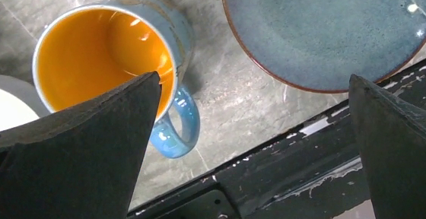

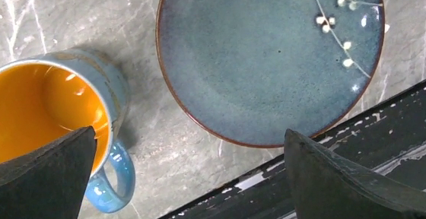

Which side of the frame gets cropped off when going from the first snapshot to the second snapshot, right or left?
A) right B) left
B)
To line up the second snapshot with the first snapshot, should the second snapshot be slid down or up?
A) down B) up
B)
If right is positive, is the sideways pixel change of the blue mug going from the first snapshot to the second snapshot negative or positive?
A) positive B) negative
B)
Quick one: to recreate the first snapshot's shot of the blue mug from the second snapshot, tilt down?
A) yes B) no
A)
